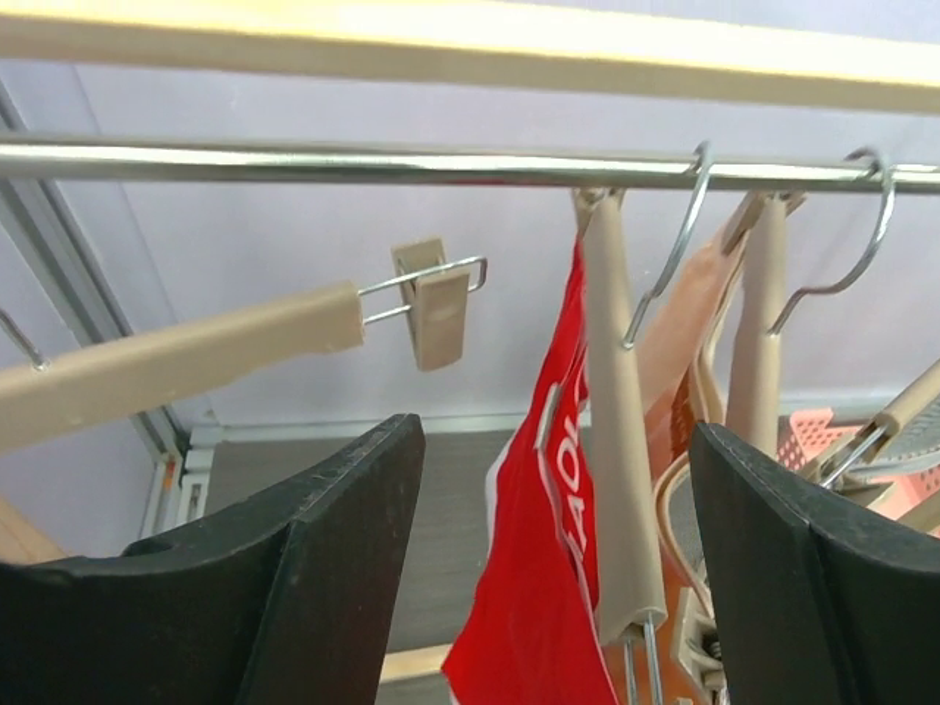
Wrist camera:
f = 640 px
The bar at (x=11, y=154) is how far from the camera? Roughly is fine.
Around 0.14 meters
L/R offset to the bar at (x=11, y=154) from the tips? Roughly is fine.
Left 0.12 meters
